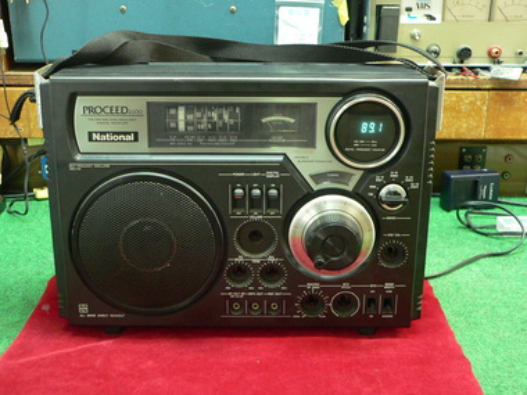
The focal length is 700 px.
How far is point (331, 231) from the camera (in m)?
0.625
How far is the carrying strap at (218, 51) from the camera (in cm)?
66.8
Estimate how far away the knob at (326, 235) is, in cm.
64.2
